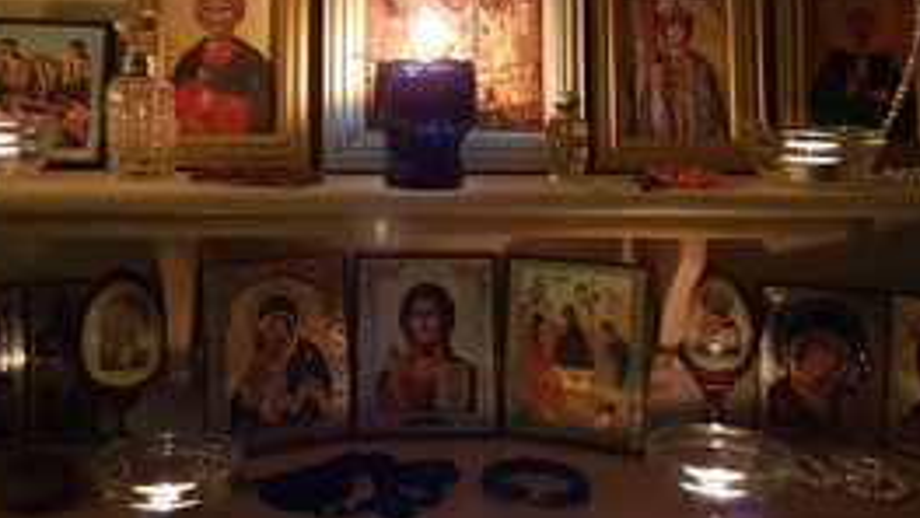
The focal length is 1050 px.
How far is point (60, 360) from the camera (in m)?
0.766
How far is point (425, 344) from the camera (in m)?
0.802
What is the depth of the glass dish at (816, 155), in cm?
71.8
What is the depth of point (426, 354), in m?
0.802
